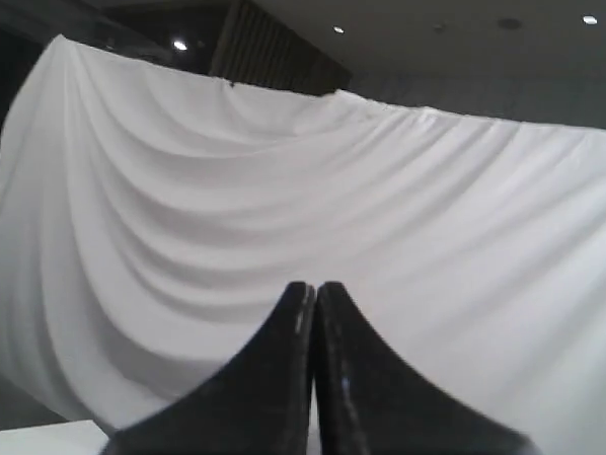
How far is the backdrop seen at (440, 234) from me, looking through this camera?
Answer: The range from the camera to the backdrop seen at (440, 234) is 78.1 centimetres.
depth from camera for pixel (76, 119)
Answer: From the viewpoint of this photo, pixel (76, 119) is 111.3 centimetres away.
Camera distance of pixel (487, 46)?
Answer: The z-distance from the camera to pixel (487, 46) is 262.2 centimetres.
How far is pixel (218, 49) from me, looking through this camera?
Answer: The distance from the camera to pixel (218, 49) is 314.5 centimetres.
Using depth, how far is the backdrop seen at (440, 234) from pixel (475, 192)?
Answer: A string stretched from the backdrop seen at (440, 234) to pixel (475, 192) would measure 8.4 centimetres.
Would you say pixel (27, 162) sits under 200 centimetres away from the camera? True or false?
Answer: True
